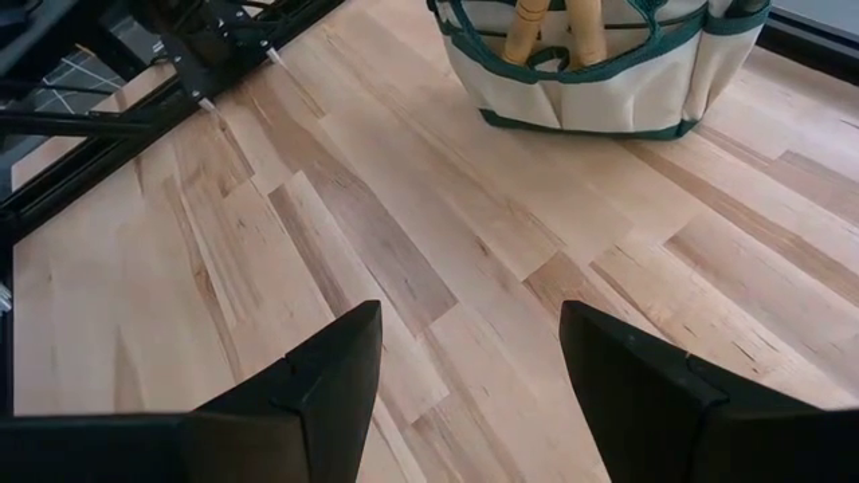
Scanning this image left to right, as in English, would you reach the bag located at (636, 95) after or before the centre?
after
Would the bag located at (636, 95) get closer to the centre if the camera's view shifted right?
yes
